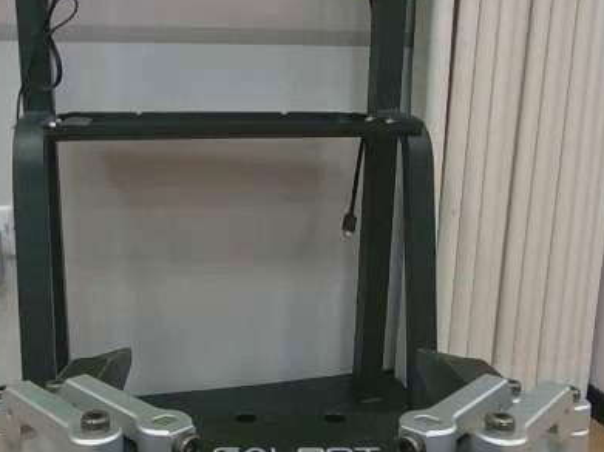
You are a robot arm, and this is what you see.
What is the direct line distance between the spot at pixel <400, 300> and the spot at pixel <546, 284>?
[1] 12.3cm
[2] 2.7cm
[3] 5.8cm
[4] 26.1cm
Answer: [4]
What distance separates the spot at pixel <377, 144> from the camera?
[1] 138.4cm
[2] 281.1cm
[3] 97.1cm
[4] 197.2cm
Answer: [3]
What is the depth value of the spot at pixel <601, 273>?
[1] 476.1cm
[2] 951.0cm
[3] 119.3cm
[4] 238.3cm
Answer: [3]
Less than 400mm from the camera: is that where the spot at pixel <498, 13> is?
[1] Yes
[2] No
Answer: [2]
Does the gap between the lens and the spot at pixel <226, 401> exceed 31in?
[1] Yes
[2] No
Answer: [1]
